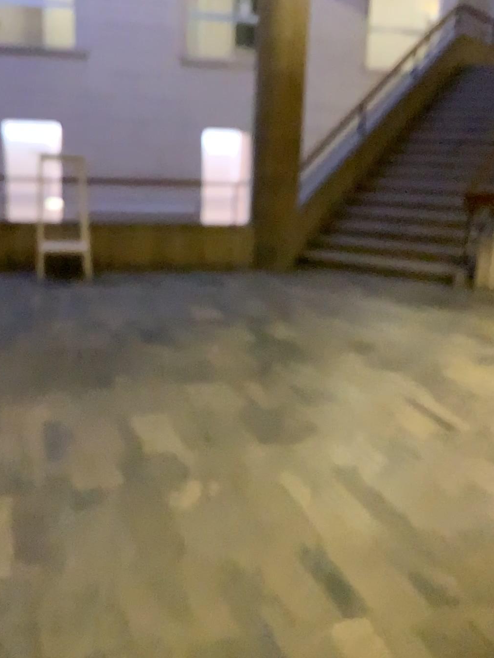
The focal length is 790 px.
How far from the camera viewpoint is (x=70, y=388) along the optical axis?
4.39m

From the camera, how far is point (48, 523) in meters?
2.87

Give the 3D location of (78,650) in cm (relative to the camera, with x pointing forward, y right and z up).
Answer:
(217, -46, -89)

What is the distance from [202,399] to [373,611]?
207 cm

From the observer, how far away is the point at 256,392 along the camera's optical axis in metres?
4.50

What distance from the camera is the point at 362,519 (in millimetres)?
3015

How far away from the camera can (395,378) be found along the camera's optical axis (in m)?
4.86

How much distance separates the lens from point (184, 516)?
9.75 feet

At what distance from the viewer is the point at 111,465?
11.2ft

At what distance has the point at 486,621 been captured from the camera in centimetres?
239

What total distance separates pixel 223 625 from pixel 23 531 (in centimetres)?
90

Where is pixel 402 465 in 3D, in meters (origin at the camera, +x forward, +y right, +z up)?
(3.55, 0.70, -0.61)

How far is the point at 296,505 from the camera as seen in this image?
3.11 m

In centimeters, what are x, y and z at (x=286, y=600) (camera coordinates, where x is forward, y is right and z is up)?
(244, 12, -84)
